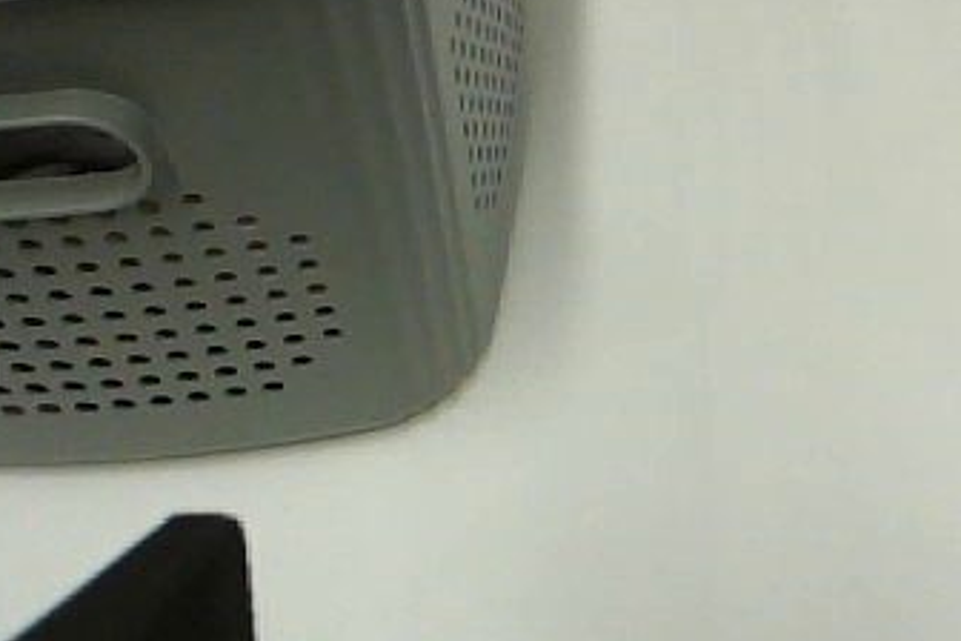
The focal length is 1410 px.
Q: depth from camera for the grey perforated basket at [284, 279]
A: 36.4 cm.
Q: Is the tool tip left of the grey perforated basket?
A: No
